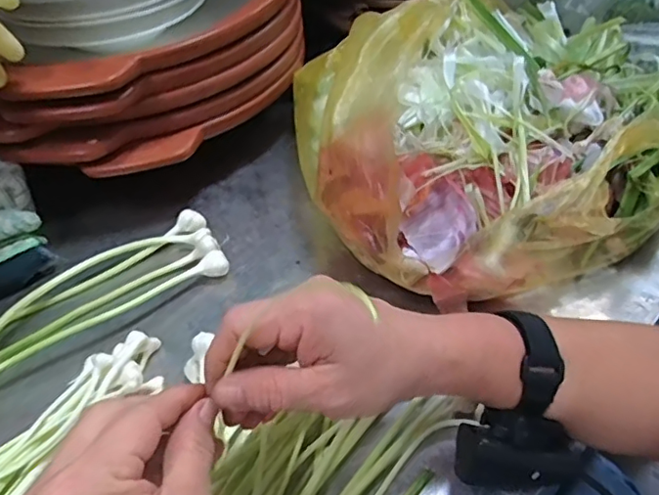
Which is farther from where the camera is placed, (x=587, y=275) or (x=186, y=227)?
(x=186, y=227)

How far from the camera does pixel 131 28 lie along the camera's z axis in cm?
62.1

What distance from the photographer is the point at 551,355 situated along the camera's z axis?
0.309m

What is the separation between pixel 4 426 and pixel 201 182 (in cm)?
29.7

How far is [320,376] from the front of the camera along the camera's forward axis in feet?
0.903

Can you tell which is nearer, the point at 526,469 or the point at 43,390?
the point at 526,469

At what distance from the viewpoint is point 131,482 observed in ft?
0.760

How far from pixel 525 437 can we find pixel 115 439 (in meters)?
0.207

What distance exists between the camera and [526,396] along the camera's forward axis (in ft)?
1.000

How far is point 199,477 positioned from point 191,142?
366mm

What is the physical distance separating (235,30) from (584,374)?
0.472 meters

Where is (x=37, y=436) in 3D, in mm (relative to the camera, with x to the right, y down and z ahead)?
(-187, 123, 395)

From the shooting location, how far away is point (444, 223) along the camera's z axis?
44.1 centimetres

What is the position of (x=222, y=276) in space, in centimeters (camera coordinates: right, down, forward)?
(-9.1, 2.5, 50.9)

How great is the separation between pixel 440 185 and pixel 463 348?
0.619 feet

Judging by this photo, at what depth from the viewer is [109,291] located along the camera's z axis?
1.700 ft

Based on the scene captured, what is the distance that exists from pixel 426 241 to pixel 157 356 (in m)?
0.229

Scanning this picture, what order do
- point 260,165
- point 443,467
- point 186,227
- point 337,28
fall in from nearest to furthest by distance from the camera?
1. point 443,467
2. point 186,227
3. point 260,165
4. point 337,28

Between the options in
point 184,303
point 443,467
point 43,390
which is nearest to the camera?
point 443,467

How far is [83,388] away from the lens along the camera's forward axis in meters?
0.412

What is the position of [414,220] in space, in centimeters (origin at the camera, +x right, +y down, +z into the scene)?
(6.8, -2.1, 43.2)

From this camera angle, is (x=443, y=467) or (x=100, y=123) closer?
(x=443, y=467)

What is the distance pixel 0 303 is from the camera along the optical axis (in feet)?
1.688
